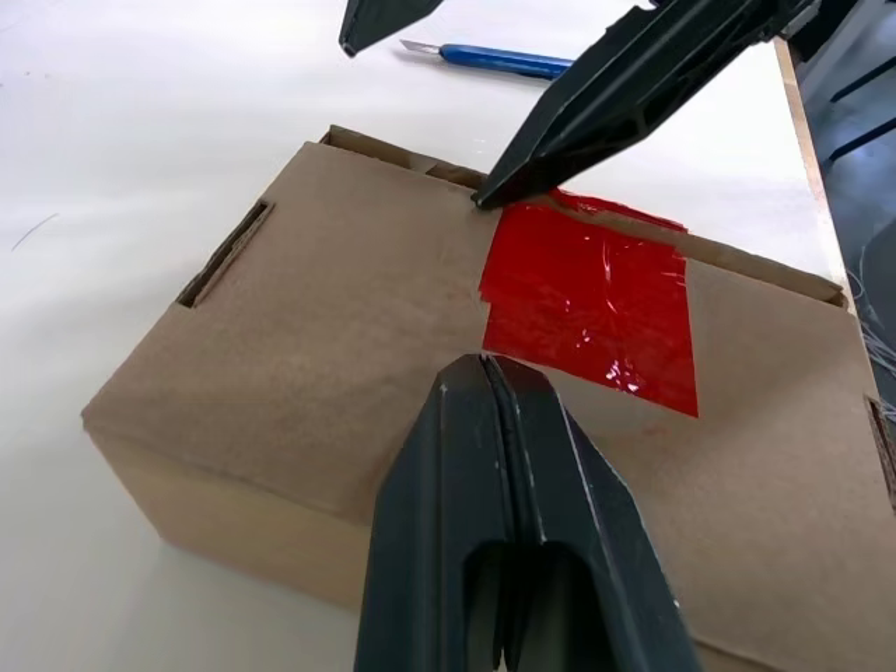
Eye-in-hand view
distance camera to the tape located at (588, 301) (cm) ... 12.1
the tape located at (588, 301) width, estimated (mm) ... 47
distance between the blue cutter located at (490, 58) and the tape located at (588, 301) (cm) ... 21.9
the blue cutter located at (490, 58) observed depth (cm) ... 28.8
